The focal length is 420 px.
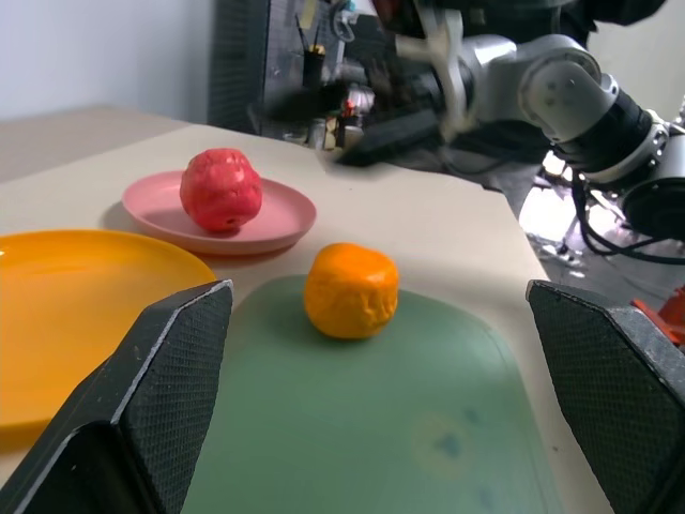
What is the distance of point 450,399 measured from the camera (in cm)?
26.3

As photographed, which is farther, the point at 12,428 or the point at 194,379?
the point at 12,428

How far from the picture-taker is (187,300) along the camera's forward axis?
80 millimetres

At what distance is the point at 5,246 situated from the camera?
30.6 cm

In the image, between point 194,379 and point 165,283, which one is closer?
point 194,379

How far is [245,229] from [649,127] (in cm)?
34.9

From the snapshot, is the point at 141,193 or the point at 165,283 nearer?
the point at 165,283

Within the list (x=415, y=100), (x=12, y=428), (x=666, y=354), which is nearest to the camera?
(x=666, y=354)

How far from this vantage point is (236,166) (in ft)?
1.224

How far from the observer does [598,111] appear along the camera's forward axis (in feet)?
0.941

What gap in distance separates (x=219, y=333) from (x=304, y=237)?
0.354 m

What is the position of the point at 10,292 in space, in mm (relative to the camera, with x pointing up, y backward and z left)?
(-23, -284, 227)

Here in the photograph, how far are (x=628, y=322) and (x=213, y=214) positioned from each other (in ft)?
1.155

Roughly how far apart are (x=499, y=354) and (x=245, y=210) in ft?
0.809

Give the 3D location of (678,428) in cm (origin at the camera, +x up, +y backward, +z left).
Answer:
(-2.4, -5.7, -4.6)

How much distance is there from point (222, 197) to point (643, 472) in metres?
0.353

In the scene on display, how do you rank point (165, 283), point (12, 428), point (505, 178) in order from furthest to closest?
point (505, 178)
point (165, 283)
point (12, 428)

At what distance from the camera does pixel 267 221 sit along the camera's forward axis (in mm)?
453

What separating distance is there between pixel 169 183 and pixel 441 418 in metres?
0.402

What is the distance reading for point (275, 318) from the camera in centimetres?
30.8

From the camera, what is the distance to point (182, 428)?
7.1 cm

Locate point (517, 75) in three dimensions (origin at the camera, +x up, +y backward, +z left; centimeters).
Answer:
(12.1, -27.6, -11.5)

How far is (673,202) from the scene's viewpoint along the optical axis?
11.88 inches
